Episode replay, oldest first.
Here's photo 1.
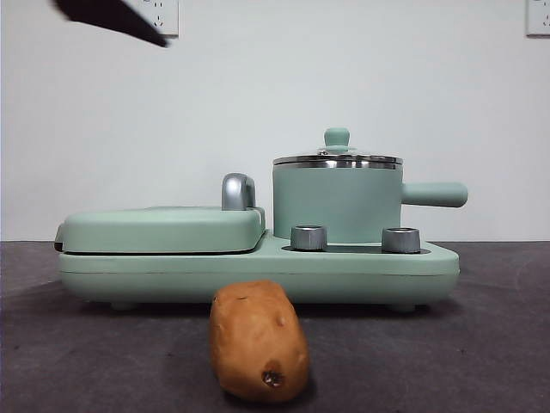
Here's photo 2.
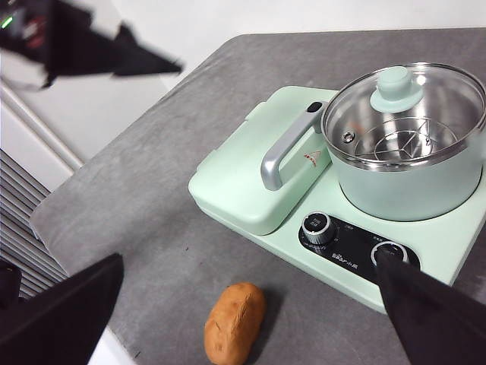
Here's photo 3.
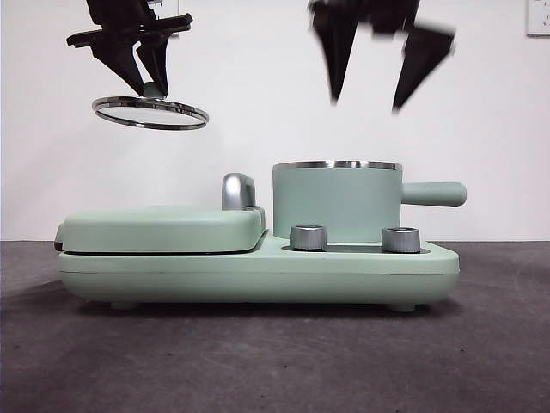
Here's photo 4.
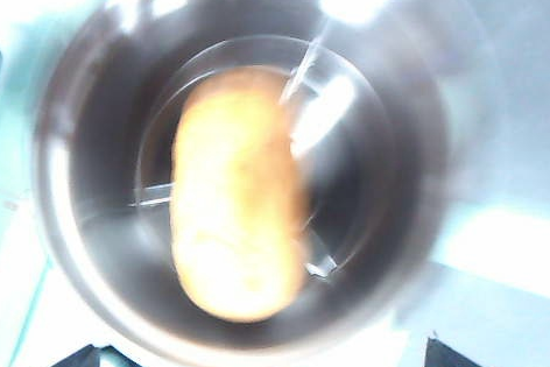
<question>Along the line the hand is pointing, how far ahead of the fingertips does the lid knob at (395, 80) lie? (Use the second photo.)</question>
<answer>Around 23 centimetres forward.</answer>
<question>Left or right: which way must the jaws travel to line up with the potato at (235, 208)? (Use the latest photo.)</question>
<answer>Left.</answer>
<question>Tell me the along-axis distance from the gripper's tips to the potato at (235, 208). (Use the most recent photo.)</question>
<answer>7 centimetres or so.</answer>
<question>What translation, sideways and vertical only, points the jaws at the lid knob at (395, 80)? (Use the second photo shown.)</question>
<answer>14 centimetres to the right and 4 centimetres up.</answer>
